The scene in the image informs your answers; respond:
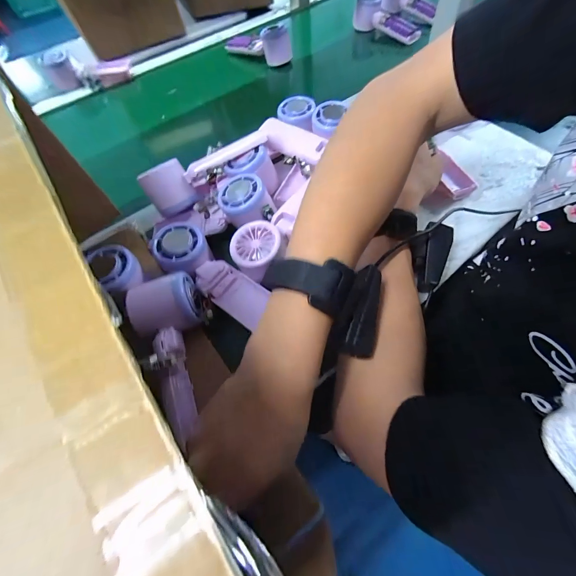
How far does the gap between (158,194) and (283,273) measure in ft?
0.82

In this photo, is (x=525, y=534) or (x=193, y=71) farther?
(x=193, y=71)

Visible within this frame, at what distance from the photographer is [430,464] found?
0.630 feet

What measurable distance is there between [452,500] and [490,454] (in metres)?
0.04

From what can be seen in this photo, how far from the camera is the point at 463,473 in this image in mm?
181

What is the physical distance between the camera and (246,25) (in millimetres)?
695

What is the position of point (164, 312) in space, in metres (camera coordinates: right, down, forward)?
(-0.121, 0.024, 0.290)

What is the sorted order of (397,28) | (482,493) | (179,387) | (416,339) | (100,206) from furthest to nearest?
(397,28), (100,206), (179,387), (416,339), (482,493)

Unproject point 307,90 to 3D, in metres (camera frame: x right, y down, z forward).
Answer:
(0.046, -0.473, 0.680)

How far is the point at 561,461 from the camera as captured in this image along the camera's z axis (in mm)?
106

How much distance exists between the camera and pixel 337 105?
0.39 m

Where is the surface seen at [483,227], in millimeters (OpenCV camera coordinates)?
(229, -72, 331)

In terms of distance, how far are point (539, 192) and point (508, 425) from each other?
0.19 m

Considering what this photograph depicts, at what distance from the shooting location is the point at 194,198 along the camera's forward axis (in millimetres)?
366

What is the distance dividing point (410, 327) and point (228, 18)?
33.44 inches

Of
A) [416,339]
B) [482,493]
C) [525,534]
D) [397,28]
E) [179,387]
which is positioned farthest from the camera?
[397,28]

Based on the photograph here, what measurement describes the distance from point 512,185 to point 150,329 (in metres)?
0.46

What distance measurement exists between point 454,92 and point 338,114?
0.704 ft

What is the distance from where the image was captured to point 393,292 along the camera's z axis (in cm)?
25.1

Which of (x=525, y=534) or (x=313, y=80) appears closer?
(x=525, y=534)

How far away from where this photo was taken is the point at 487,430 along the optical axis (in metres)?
0.20

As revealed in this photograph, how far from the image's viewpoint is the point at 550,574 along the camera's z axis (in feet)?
0.43

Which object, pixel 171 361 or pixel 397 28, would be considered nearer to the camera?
pixel 171 361
